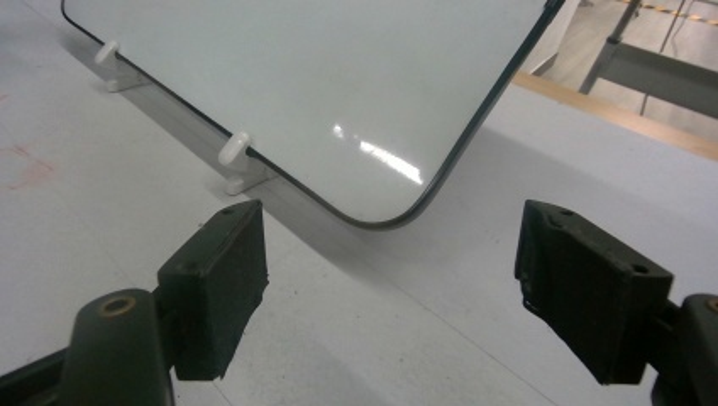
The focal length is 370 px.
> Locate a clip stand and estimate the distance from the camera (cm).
[237, 164], 21.7 cm
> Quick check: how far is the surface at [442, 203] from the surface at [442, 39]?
10.2 cm.
